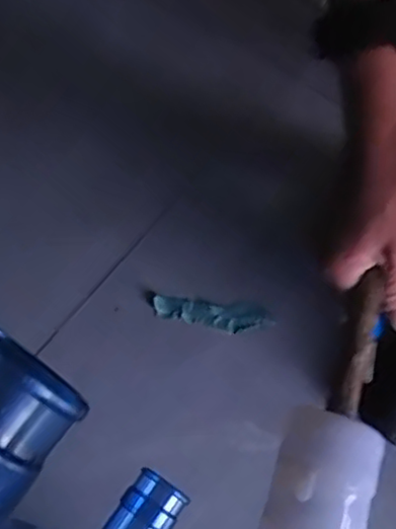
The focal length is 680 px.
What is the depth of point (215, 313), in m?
0.932
